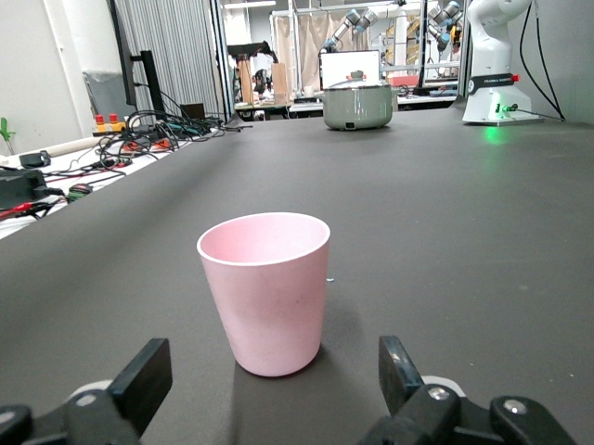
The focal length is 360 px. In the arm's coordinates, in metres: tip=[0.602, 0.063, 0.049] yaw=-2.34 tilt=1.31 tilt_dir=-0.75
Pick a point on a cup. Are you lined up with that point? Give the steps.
Cup: pixel (266, 290)
Going straight down, the gripper lands at: (287, 432)
Error right in the image ≈ -0.004 m
Error up in the image ≈ 0.027 m
Image right, in the arm's axes = (cos(yaw), sin(yaw)) = (cos(-2.34), sin(-2.34)) = (-0.696, -0.718)
Image up, in the arm's axes = (-sin(yaw), cos(yaw)) = (0.718, -0.696)
Move = error right × image right + error up × image up = -0.004 × (-0.696, -0.718) + 0.027 × (0.718, -0.696) = (0.022, -0.016) m
Goal = tip + move = (0.602, 0.063) + (0.022, -0.016) = (0.624, 0.047) m
Length of the move = √(0.022² + (-0.016)²) = 0.027 m
Lined up (within 0.02 m)? 0.027 ≥ 0.02, so no
